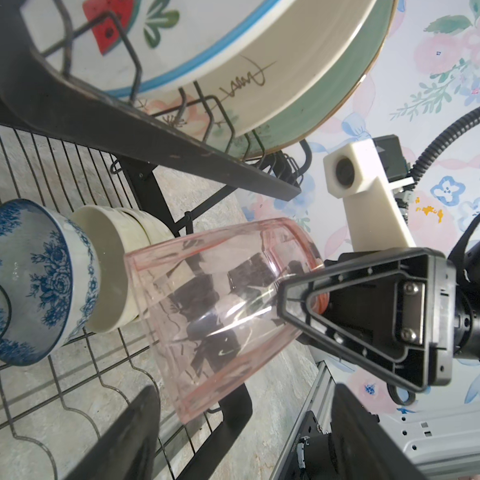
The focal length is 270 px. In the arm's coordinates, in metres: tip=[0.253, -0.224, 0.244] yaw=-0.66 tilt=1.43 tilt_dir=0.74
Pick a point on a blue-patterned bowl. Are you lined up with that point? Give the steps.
Blue-patterned bowl: at (30, 282)
Spot straight below the gripper: below the image
Error right in the image: about -0.059 m
Error up in the image: about 0.133 m
Image right, in the arm's axes = (cos(yaw), sin(yaw)) = (cos(-0.66), sin(-0.66)) = (0.790, -0.613)
Image up, in the arm's axes = (-sin(yaw), cos(yaw)) = (0.613, 0.790)
Move = error right * image right + error up * image up = -0.059 * (0.790, -0.613) + 0.133 * (0.613, 0.790) = (0.035, 0.141) m
Target = tip + move = (0.253, -0.224) + (0.035, 0.141) = (0.288, -0.083) m
Length of the move = sqrt(0.035^2 + 0.141^2) = 0.145 m
Lined up (within 0.02 m)? 0.145 >= 0.02, so no
